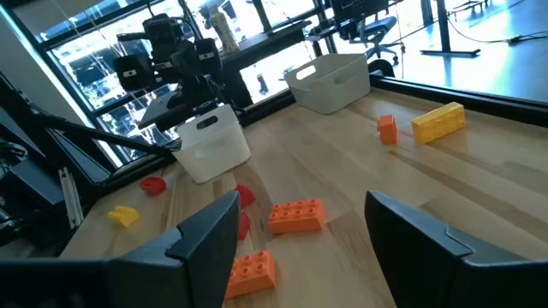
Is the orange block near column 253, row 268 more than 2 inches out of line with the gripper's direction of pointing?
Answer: yep
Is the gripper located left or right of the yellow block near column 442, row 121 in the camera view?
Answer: left
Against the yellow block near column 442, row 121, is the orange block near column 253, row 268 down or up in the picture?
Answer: down
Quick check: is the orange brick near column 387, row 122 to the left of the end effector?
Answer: nope
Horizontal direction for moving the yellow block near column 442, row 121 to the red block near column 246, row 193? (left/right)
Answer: left
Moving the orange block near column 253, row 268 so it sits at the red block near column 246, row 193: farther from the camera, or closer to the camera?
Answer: farther
